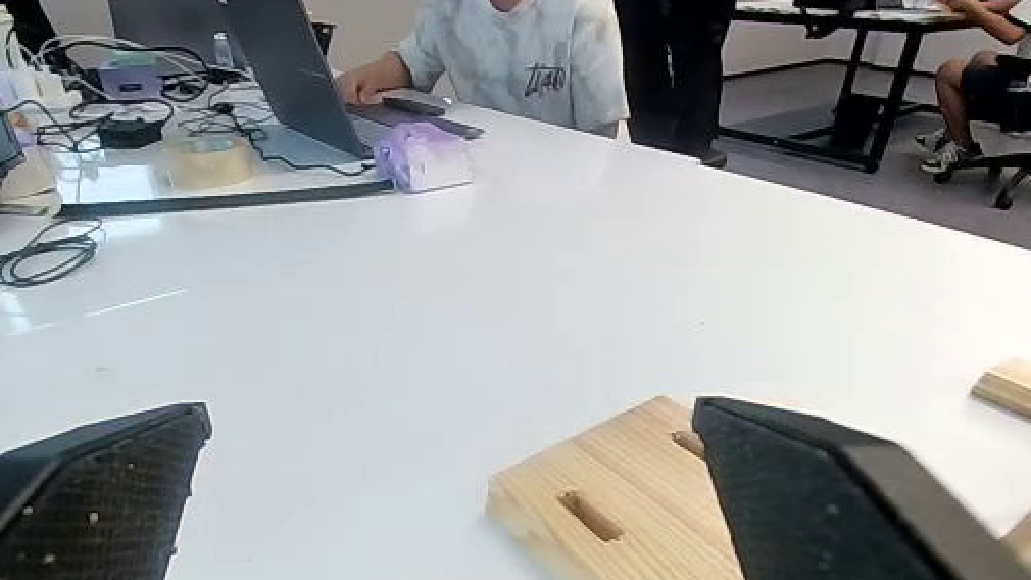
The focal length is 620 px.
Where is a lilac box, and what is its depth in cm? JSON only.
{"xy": [421, 154], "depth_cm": 77.0}
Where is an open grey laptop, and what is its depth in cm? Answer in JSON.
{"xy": [292, 58], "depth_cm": 89.4}
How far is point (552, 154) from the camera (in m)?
0.926
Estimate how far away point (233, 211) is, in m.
0.737
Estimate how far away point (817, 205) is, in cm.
72.1
